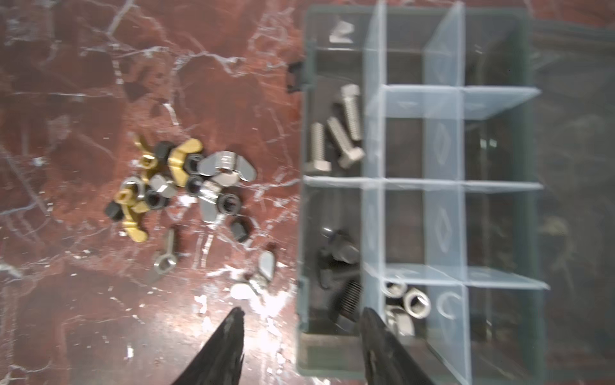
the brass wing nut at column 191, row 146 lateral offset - left by 4.7 in
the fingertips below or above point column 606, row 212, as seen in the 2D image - below
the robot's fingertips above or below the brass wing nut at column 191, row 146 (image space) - below
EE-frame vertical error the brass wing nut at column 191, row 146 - up by 1.0 in
